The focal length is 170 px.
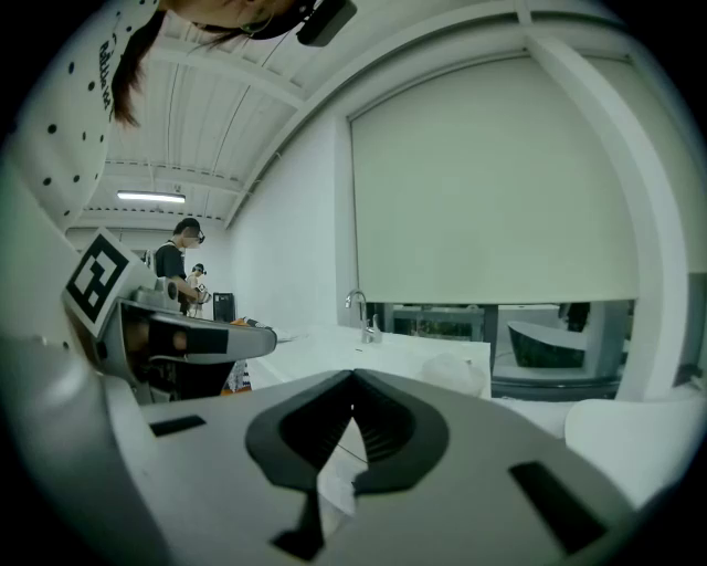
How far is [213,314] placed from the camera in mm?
2758

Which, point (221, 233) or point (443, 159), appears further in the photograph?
point (221, 233)

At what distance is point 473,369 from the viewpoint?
0.329 m

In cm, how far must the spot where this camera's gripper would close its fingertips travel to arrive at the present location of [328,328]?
93.1

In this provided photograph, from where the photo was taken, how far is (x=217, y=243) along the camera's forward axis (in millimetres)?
3423

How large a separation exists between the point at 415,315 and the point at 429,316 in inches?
4.80

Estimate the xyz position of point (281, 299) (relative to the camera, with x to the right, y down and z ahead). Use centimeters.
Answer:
(-69.2, 14.1, 148.4)

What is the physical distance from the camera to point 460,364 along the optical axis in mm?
334

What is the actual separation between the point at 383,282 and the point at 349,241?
360 mm

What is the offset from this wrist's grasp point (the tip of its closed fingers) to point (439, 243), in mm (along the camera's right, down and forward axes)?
(421, -251, 647)

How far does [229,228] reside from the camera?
3629 millimetres

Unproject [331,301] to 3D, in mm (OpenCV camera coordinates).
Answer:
(-140, 106, 1009)

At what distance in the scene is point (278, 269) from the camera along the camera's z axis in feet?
4.963

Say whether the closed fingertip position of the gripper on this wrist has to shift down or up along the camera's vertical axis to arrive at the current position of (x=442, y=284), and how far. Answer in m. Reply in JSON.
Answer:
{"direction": "up", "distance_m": 0.050}

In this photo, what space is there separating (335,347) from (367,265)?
537 mm

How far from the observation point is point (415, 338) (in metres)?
0.667

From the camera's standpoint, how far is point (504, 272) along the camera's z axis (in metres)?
0.566

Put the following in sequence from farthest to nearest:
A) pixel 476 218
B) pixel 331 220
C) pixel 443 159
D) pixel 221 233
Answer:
1. pixel 221 233
2. pixel 331 220
3. pixel 443 159
4. pixel 476 218

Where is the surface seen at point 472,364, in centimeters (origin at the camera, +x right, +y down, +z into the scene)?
(37.9, 25.9, 44.0)

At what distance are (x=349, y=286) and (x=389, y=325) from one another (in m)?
0.579

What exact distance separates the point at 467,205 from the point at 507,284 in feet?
1.317

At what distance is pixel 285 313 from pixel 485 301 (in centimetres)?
145.8

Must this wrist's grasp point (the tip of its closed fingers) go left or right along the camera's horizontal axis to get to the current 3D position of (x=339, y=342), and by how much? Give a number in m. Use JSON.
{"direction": "left", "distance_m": 0.070}

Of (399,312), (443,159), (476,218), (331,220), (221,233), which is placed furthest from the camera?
(221,233)

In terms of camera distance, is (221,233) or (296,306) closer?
(296,306)

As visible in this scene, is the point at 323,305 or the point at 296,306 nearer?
the point at 323,305

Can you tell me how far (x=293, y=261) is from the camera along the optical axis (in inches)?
52.04
